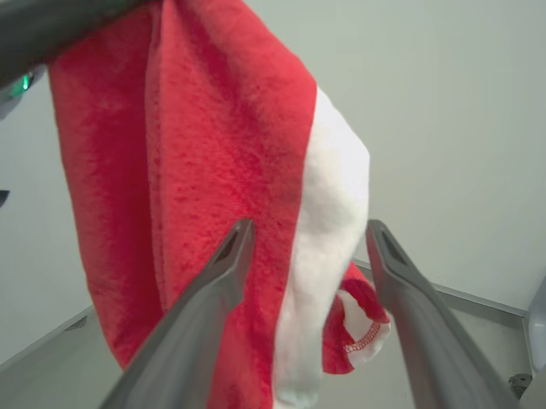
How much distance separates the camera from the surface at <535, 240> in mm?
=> 494 mm
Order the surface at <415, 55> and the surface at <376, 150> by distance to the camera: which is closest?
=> the surface at <415, 55>
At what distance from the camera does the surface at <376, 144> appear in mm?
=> 596 mm
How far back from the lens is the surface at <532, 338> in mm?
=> 501 mm
